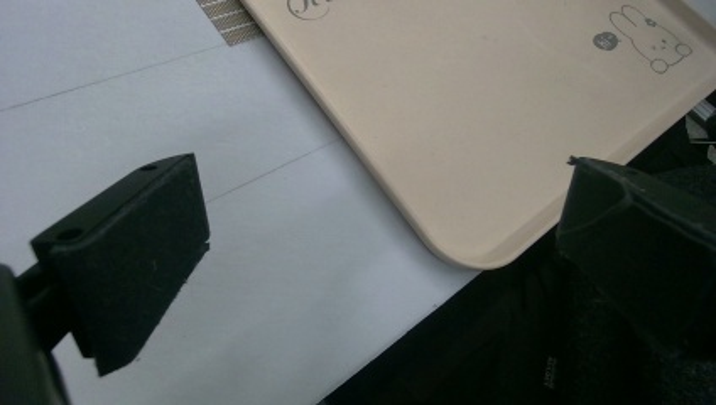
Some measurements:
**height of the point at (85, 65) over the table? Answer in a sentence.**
It's 0.0 cm up.

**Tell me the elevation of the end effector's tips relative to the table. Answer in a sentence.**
I'd estimate 8.3 cm.

